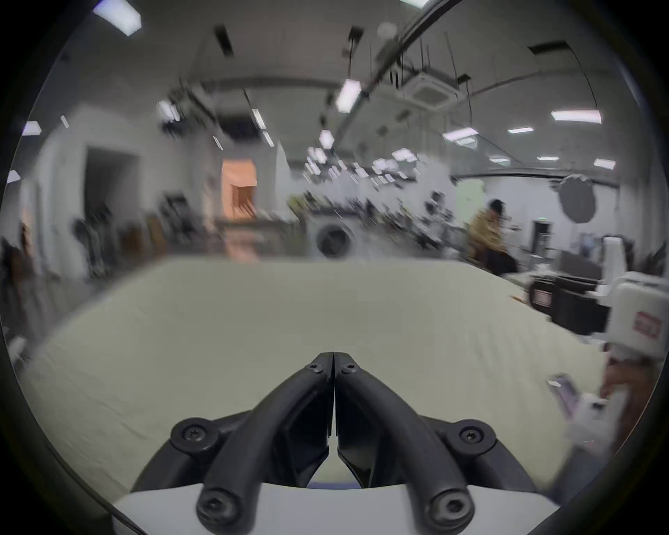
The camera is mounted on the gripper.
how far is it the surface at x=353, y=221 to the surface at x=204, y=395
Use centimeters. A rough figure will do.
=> 203 cm.
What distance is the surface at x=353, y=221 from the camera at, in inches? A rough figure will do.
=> 82 in.
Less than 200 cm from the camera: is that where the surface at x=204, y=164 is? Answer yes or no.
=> No.
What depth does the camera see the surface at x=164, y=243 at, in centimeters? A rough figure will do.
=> 391 cm.
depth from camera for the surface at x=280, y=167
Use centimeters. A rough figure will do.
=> 618 cm.
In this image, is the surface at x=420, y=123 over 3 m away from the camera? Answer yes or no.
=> Yes.
